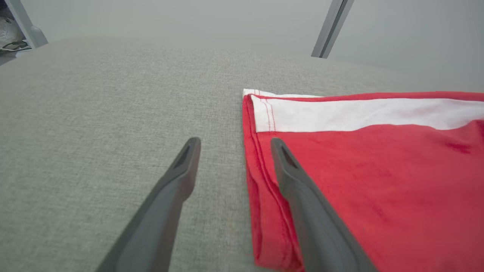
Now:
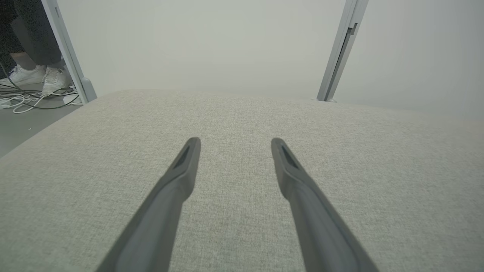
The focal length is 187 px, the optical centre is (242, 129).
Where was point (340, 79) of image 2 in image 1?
[338, 37]
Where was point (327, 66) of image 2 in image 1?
[325, 20]
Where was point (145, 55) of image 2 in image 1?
out of view
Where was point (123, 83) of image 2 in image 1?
[81, 33]
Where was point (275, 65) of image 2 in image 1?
[266, 14]
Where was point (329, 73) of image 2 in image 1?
[326, 29]
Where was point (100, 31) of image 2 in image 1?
out of view
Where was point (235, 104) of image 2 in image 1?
[218, 55]
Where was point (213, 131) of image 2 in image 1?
[187, 88]
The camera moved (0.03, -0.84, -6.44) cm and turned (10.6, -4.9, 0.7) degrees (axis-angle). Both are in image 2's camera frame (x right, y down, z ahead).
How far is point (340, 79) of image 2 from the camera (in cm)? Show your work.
Match in image 1: (338, 37)
Lens distortion: small
Corrected for the turn = (338, 37) rotated by (-10.6, 4.9, -0.7) degrees = (350, 72)
Parallax in x = 350 − 340 = 10 px
Pixels from centre = 350 − 242 = 108 px
Depth = (focal length × move right − pixels from centre × move ahead) / parallax = (187 × 0.03 − 108 × (-6.44)) / 10 = (5.61 − (-695.52)) / 10 = 701.13 / 10 = 70.1 cm
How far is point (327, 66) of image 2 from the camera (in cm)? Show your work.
Match in image 1: (325, 20)
Lens distortion: small
Corrected for the turn = (325, 20) rotated by (-10.6, 4.9, -0.7) degrees = (336, 58)
Parallax in x = 336 − 327 = 9 px, too small to triangulate
Depth by eye ≈ 66.1 cm
